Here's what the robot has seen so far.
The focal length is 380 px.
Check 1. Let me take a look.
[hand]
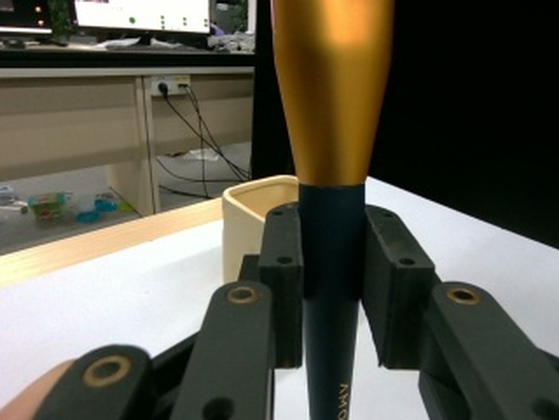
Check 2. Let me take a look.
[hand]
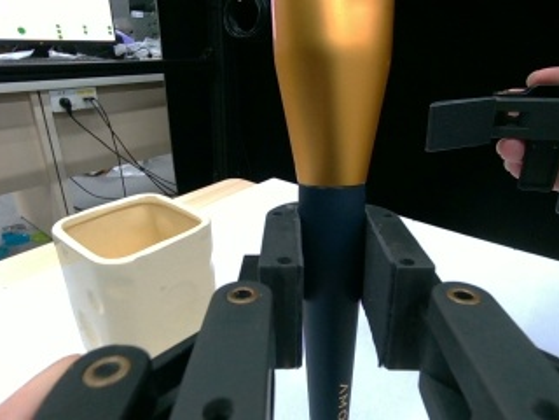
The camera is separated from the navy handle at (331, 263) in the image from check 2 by 0.08m.
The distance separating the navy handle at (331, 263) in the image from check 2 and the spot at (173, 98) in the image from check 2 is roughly 1.32m.
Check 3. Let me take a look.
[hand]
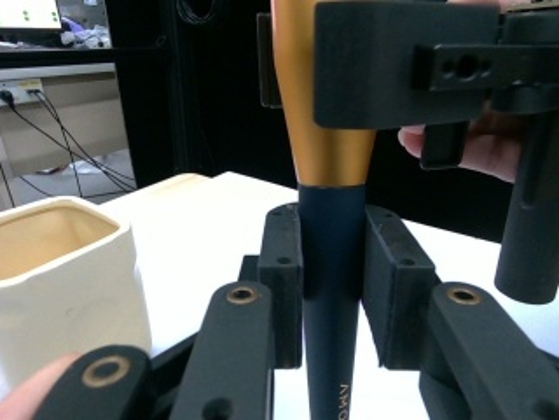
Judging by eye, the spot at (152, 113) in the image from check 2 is 1.62m from the camera.
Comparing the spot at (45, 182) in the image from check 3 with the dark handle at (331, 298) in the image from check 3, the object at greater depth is the spot at (45, 182) in the image from check 3.
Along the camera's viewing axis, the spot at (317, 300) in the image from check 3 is 0.09m out.
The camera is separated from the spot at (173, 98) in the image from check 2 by 1.29m.
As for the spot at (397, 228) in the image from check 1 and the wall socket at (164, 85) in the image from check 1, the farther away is the wall socket at (164, 85) in the image from check 1.
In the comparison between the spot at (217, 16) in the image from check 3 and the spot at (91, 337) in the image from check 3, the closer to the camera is the spot at (91, 337) in the image from check 3.
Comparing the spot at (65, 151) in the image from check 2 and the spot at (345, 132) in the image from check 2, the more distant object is the spot at (65, 151) in the image from check 2.
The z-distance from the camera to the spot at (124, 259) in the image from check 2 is 0.22m.
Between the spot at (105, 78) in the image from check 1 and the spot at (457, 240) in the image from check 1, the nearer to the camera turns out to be the spot at (457, 240) in the image from check 1.
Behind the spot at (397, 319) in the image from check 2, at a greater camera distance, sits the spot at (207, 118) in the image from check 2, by 1.30m.
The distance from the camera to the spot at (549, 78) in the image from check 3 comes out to 0.08m.
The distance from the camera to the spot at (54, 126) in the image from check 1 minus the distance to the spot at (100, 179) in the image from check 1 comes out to -0.76m.
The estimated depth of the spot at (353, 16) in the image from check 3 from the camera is 0.07m.
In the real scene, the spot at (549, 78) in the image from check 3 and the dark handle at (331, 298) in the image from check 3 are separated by 0.07m, point to point.
